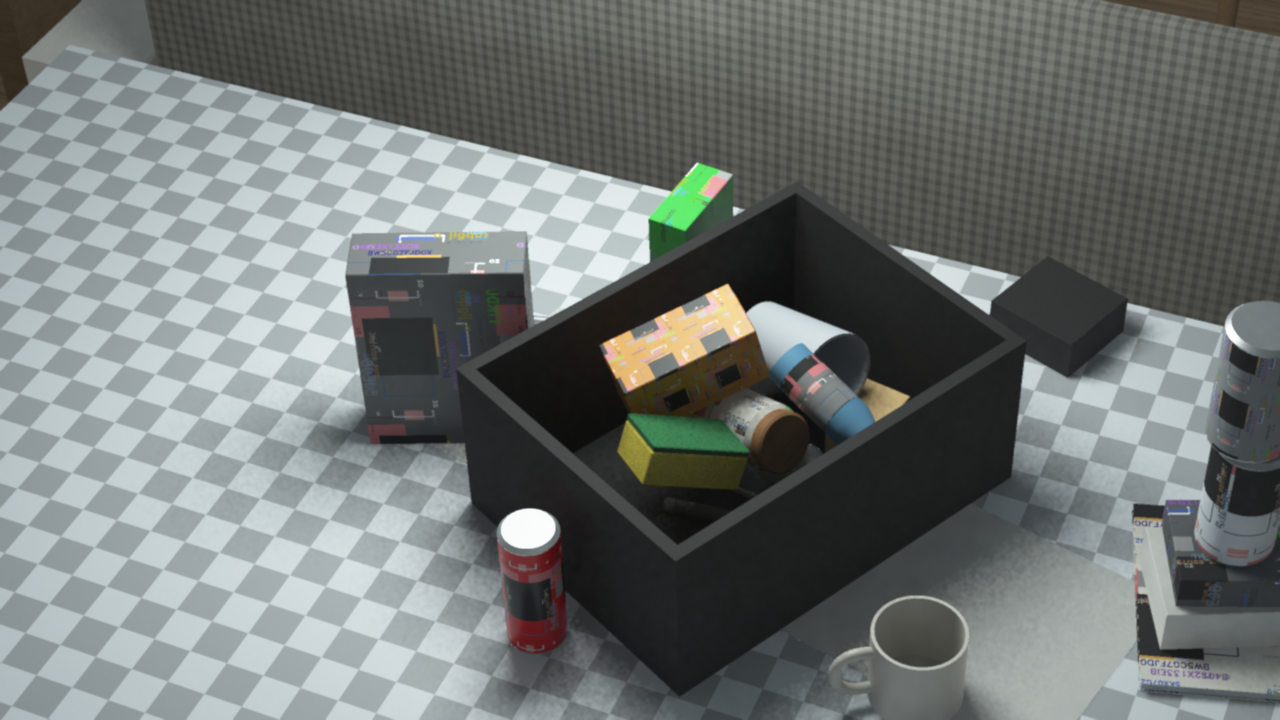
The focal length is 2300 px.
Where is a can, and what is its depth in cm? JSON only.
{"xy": [1239, 510], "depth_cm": 187.7}
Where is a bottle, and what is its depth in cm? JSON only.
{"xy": [820, 394], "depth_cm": 202.3}
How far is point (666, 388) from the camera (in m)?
2.013
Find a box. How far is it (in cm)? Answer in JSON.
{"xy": [431, 322], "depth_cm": 208.0}
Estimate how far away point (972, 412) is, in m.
2.021
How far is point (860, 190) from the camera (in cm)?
257.2
